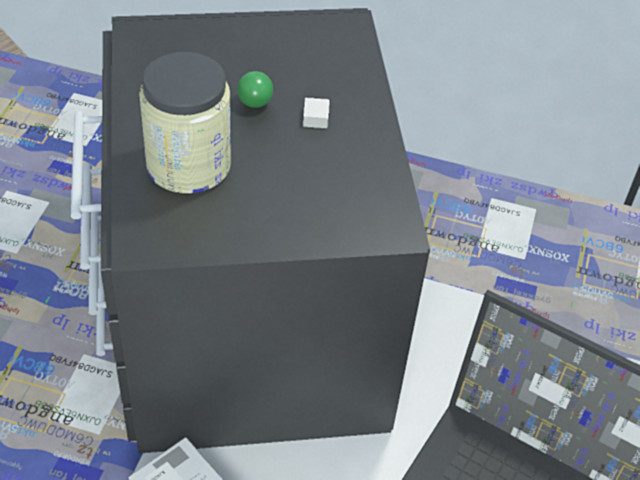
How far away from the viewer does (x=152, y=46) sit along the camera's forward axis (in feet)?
4.152

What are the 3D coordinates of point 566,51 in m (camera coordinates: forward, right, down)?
(3.113, 0.717, -0.548)

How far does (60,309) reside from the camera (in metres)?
1.448

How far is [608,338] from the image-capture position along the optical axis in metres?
1.466

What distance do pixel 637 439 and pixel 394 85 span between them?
1.877 metres

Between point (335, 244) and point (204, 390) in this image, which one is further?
point (204, 390)

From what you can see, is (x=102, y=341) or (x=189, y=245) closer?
(x=189, y=245)

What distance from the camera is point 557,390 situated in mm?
1248

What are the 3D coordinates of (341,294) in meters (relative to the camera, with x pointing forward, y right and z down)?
(1.116, 0.022, 0.057)

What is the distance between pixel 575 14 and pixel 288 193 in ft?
7.684

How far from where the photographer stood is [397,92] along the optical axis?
2.957 m

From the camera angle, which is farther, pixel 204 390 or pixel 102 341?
pixel 102 341

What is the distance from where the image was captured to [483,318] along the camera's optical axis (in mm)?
1247

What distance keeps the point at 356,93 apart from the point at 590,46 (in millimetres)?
2084

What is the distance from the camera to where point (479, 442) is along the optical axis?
4.374 ft

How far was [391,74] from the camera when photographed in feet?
9.859

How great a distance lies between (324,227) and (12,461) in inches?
20.15
